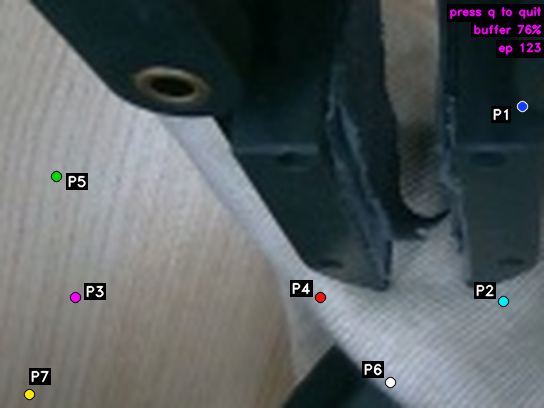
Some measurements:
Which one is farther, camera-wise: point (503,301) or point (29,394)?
point (29,394)
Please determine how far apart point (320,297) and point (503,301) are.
2.0 cm
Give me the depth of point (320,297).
9.6 cm
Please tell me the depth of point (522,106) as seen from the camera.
7.1 cm
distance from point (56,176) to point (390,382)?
8.9 cm
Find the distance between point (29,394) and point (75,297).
2.3 cm
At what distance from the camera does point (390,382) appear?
9.0 cm
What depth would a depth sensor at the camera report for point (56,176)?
16.1 cm
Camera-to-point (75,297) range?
16.6 cm
